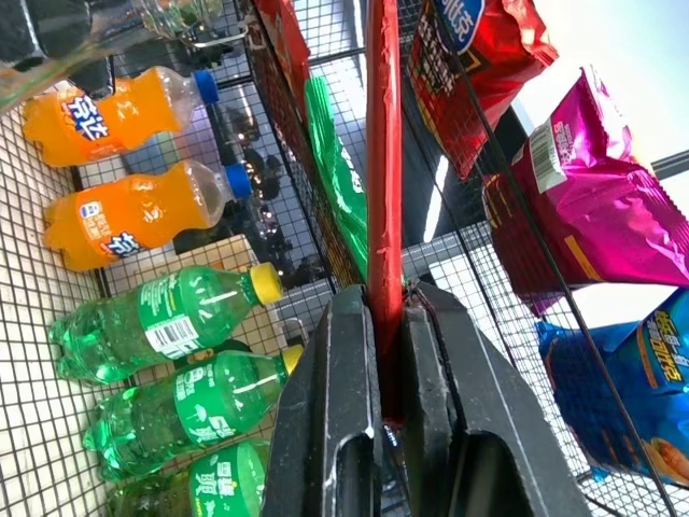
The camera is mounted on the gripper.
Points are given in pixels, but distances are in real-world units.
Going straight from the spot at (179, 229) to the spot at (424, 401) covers 31.5 cm.
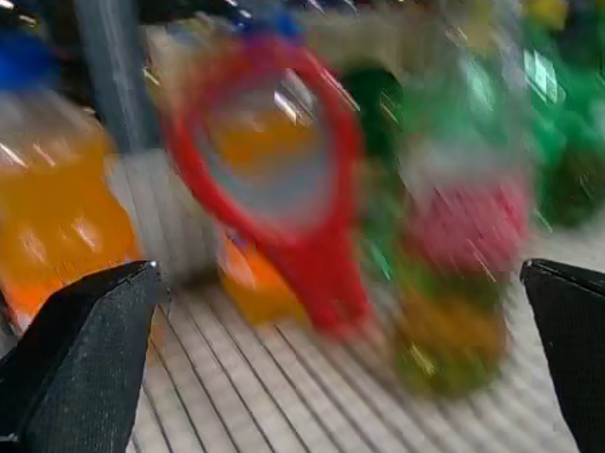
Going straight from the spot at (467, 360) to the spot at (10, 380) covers 19.5 cm.
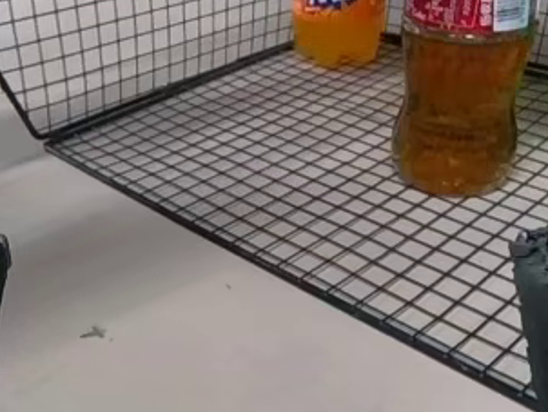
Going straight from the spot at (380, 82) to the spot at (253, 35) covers 11.7 cm.
